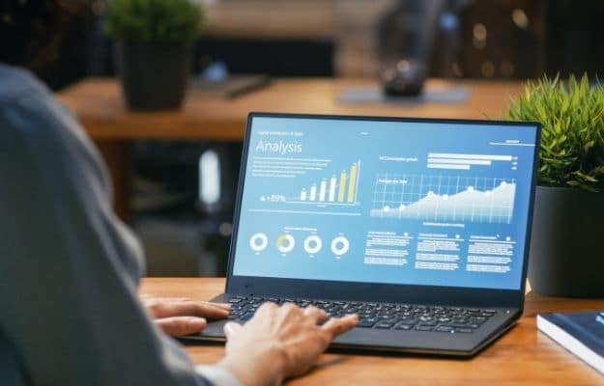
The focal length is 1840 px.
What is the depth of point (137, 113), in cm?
324.1
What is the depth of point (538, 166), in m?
2.049
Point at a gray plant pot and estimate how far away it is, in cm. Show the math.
Pixel: (154, 74)
Endpoints: (117, 67), (187, 80)
Size in the image = sqrt((187 - 117)^2 + (80 - 67)^2) = 71 px
Actual size: about 12.6 cm
Depth = focal length * actual size / size in the image = 1840 * 12.6 / 71 = 326.5 cm
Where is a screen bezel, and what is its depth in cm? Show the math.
Pixel: (379, 289)
Endpoints: (231, 245), (530, 242)
Size in the image = sqrt((530 - 231)^2 + (245 - 242)^2) = 299 px
Actual size: about 32.9 cm
Depth = focal length * actual size / size in the image = 1840 * 32.9 / 299 = 202.5 cm
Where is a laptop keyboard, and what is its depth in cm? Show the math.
Pixel: (380, 315)
Endpoints: (229, 301), (496, 313)
Size in the image = sqrt((496 - 229)^2 + (313 - 301)^2) = 267 px
Actual size: about 28.7 cm
Depth = focal length * actual size / size in the image = 1840 * 28.7 / 267 = 197.8 cm
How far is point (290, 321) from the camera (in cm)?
189.9
